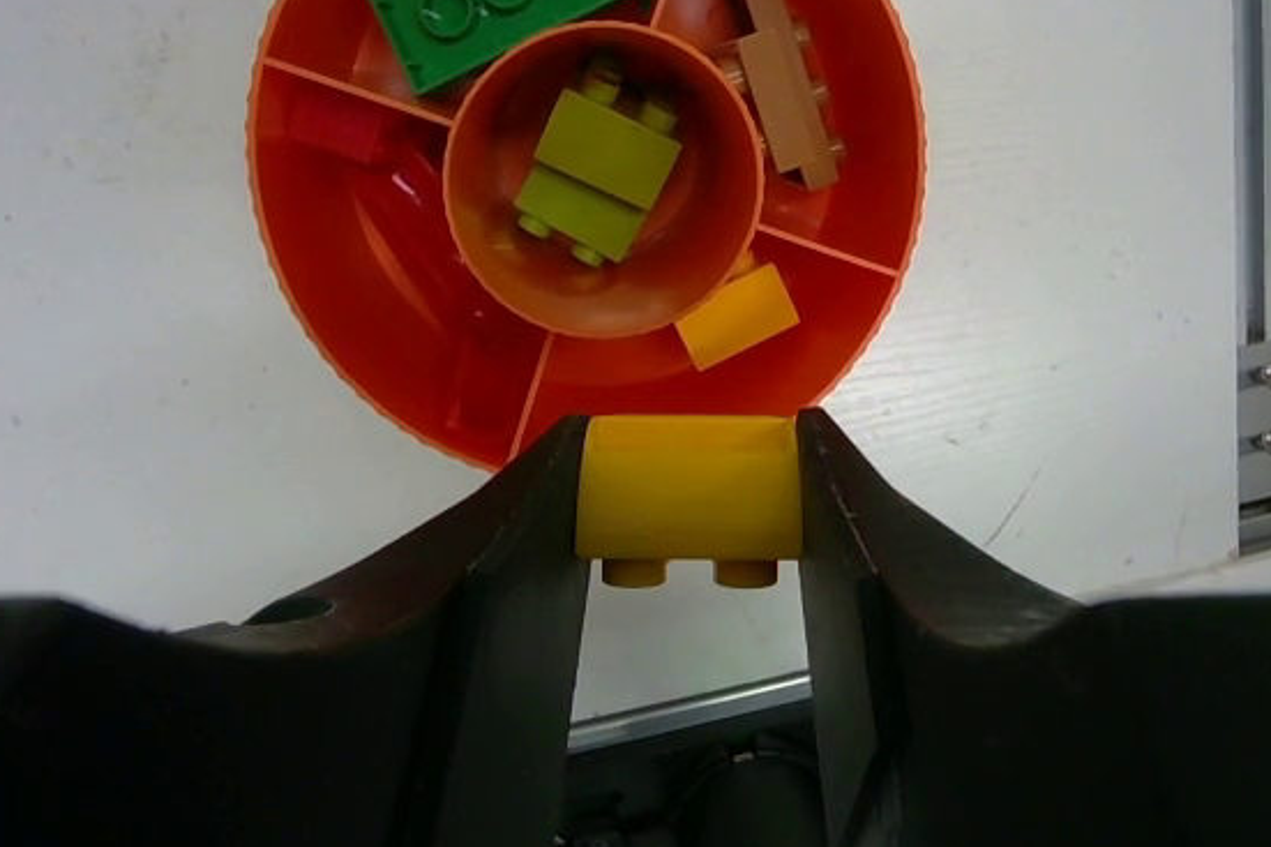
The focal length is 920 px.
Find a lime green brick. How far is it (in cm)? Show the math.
Pixel: (593, 144)
Opposite edges: (547, 122), (666, 178)
Size in the image = sqrt((666 - 547)^2 + (178 - 122)^2) = 132 px
Actual size ≈ 3.1 cm
Depth = focal length * actual size / size in the image = 920 * 3.1 / 132 = 21.6 cm
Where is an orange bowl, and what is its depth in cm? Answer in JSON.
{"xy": [464, 333], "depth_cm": 22.9}
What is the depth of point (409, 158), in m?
0.215
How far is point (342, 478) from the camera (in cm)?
30.4
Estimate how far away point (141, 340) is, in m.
0.283
